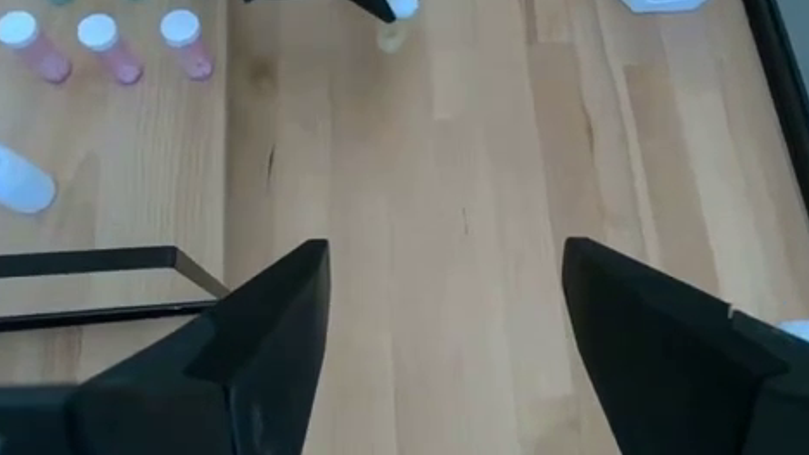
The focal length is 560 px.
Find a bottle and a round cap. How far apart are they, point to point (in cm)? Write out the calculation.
Bottle: pixel (21, 35), depth: about 38.7 cm
Round cap: pixel (97, 33), depth: about 39.1 cm
Offset across the image: about 5.2 cm
Depth offset = 39.1 - 38.7 = 0.4 cm
Straight-line distance = sqrt(offset across the image^2 + depth offset^2) = sqrt(5.2^2 + 0.4^2) = 5.2 cm
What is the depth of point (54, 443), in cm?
3.5
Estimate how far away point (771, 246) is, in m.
0.491
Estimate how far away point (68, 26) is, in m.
0.459
